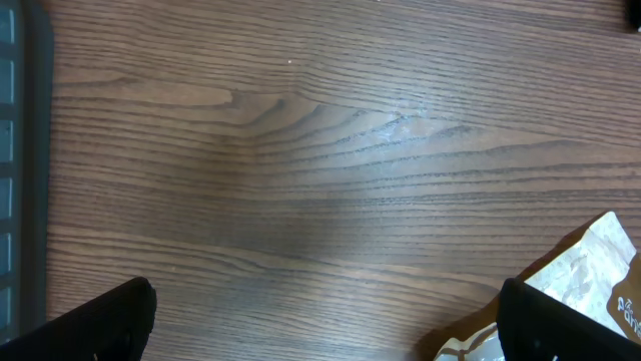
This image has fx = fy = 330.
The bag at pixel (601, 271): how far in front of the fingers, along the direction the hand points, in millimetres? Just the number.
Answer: 138
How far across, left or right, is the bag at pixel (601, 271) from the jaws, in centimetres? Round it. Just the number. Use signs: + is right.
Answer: 23
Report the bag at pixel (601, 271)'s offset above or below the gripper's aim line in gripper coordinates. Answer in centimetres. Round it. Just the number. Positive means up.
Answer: -11
